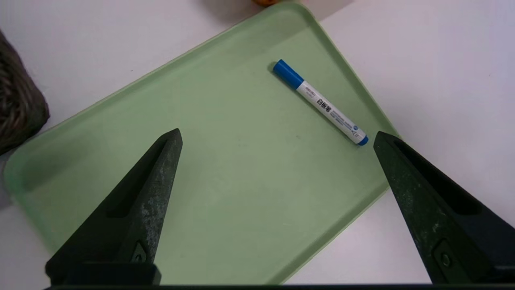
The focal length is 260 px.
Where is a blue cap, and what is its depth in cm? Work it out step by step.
Location: (283, 71)
Opposite edges: (276, 64), (299, 85)
Apparent span = √((299 − 276)² + (85 − 64)²) = 31 px
Actual span ≈ 3.8 cm
Depth = focal length × actual span / apparent span = 260 × 3.8 / 31 = 31.9 cm
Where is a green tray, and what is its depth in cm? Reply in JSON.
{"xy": [278, 180], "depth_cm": 30.2}
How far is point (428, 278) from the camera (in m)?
0.317
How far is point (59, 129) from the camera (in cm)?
27.0
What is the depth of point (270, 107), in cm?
31.4
